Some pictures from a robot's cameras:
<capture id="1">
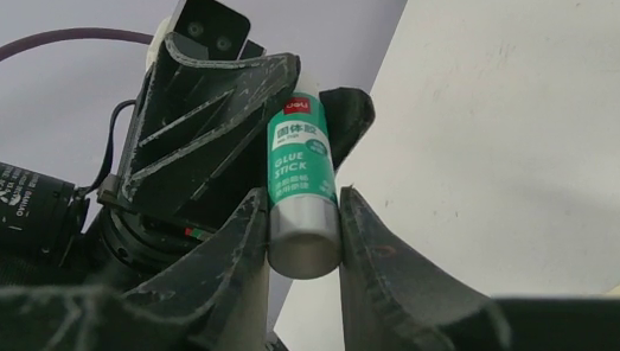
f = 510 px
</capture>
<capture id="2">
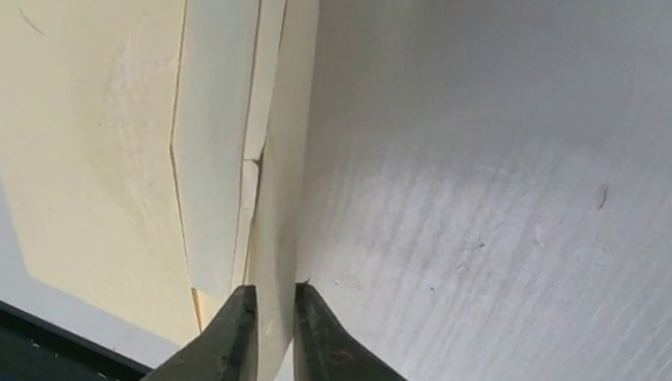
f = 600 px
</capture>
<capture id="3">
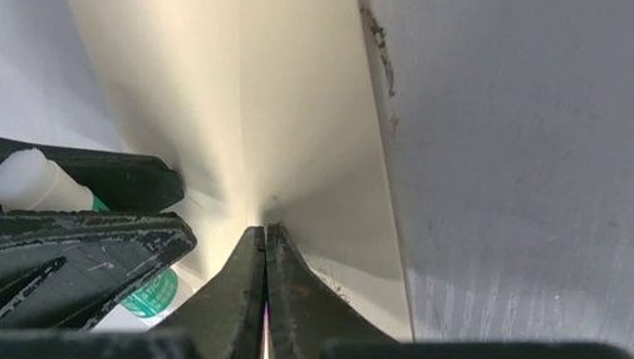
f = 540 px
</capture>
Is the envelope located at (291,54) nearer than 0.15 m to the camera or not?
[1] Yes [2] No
1
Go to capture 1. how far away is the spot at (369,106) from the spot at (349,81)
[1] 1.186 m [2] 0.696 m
2
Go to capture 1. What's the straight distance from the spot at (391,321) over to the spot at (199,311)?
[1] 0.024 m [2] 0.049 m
1
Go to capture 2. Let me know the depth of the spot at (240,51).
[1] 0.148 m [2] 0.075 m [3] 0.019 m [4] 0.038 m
1
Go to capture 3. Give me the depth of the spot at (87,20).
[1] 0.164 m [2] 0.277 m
1
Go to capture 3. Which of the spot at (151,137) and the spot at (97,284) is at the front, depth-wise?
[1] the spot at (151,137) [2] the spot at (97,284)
2
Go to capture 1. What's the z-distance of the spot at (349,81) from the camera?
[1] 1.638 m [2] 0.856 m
2
